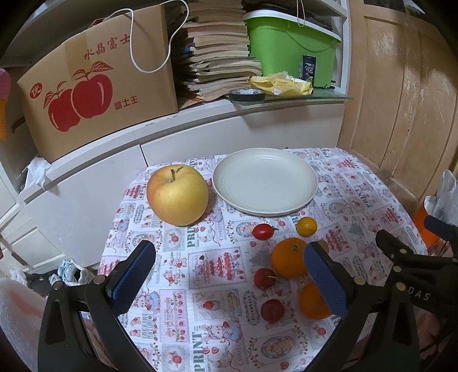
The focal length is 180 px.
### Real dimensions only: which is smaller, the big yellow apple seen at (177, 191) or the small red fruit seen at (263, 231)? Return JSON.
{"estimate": "small red fruit"}

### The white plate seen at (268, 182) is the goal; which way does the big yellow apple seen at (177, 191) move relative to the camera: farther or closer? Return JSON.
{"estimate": "farther"}

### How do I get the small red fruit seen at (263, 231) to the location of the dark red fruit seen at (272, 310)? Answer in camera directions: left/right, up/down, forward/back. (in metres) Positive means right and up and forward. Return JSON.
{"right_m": 0.000, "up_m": -0.075, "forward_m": -0.079}

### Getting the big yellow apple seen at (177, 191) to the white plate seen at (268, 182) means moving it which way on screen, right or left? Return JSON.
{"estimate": "right"}

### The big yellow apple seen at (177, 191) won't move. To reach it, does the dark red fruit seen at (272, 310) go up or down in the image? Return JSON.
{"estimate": "up"}

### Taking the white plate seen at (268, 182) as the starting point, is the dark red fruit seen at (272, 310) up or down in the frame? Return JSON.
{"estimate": "down"}

